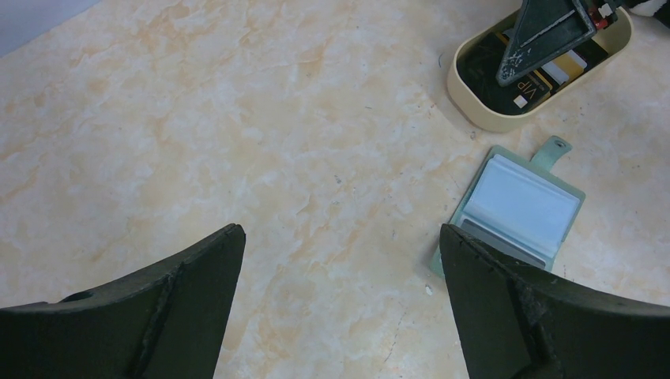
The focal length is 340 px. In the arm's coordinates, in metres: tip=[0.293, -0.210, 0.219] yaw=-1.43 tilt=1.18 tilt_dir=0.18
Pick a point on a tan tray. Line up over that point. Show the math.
Tan tray: pixel (612, 37)
Where the gripper would land: (360, 271)
Gap right in the image ~ 0.277 m
Gap up in the image ~ 0.239 m
Image right, in the arm's axes = (cos(yaw), sin(yaw)) = (cos(-1.43), sin(-1.43)) = (0.140, -0.990)
Image up, in the arm's axes = (-sin(yaw), cos(yaw)) = (0.990, 0.140)
Move = gap right * image right + gap up * image up = 0.277 * (0.140, -0.990) + 0.239 * (0.990, 0.140) = (0.275, -0.241) m
Goal = tip + move = (0.293, -0.210) + (0.275, -0.241) = (0.568, -0.451) m
Length of the move = sqrt(0.275**2 + (-0.241)**2) = 0.366 m
Lined up already (within 0.02 m)? 0.366 >= 0.02, so no
